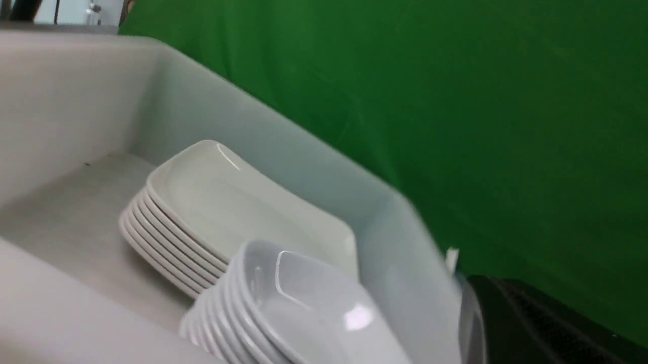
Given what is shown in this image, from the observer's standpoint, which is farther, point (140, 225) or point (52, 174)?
point (52, 174)

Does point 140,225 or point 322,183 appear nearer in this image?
point 140,225

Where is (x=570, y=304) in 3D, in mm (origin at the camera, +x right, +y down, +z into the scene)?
(412, 204, 765)

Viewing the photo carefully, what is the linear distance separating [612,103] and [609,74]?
1.68 inches

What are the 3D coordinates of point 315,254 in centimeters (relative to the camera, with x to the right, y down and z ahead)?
(-1.0, 8.2, 51.5)

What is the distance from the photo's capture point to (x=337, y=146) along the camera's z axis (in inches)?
26.20

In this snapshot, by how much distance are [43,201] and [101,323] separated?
1.089 feet

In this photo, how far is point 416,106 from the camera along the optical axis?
65.6cm

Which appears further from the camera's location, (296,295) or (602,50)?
(602,50)

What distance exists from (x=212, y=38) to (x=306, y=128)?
0.174 meters

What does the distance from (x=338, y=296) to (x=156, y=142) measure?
381 mm

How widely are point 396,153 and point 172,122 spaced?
315 mm

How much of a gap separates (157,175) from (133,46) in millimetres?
156

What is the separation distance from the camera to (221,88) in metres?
0.591

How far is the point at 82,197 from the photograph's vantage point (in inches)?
17.63

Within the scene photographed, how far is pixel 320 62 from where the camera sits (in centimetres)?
63.3

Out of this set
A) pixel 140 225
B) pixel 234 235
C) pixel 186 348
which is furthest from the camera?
pixel 234 235

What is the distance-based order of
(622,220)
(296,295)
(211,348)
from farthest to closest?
(622,220), (296,295), (211,348)

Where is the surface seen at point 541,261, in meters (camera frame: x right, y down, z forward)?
(0.349, 0.128, 0.737)

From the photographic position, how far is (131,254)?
414 millimetres

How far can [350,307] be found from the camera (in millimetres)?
326

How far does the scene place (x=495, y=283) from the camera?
9.7 centimetres

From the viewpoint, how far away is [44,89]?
34.6 cm
